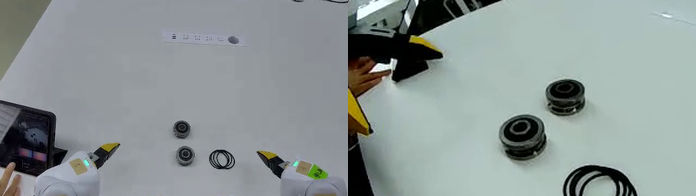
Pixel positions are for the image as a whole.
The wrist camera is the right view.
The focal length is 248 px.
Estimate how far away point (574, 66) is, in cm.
34.0
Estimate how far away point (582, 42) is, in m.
0.402
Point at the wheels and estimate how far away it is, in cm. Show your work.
Location: (523, 137)
Edge pixels: (501, 142), (543, 132)
Size in pixels = sqrt((543 - 501)^2 + (142 - 132)^2) = 43 px
Real size ≈ 3.8 cm
Distance from the camera = focal length * real size / size in pixels = 248 * 3.8 / 43 = 21.9 cm
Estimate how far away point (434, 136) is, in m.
0.247
